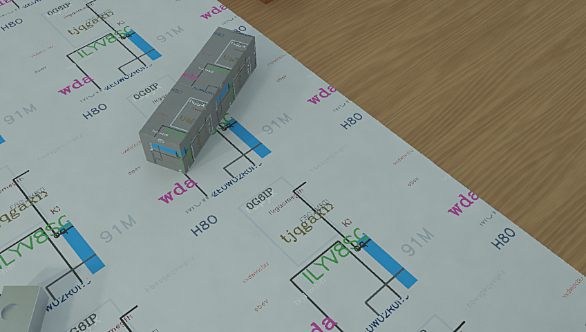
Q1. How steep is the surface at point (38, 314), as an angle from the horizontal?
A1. about 90°

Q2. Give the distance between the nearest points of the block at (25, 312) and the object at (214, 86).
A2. about 179 millimeters

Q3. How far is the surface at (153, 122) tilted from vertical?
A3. about 90°

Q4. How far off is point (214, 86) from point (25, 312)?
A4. about 302 millimeters

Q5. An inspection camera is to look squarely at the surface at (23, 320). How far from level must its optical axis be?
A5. about 90°

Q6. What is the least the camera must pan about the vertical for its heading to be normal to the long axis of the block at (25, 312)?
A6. about 90°

